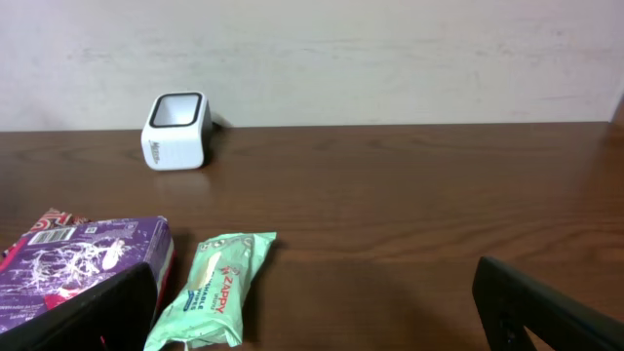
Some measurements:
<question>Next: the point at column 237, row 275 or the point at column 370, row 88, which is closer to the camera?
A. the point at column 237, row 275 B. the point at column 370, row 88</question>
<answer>A. the point at column 237, row 275</answer>
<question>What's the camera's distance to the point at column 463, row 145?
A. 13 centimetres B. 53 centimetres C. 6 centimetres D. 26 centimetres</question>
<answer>B. 53 centimetres</answer>
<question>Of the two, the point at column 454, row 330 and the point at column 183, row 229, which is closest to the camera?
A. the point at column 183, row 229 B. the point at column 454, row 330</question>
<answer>B. the point at column 454, row 330</answer>
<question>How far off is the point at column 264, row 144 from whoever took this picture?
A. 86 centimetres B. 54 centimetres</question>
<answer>B. 54 centimetres</answer>
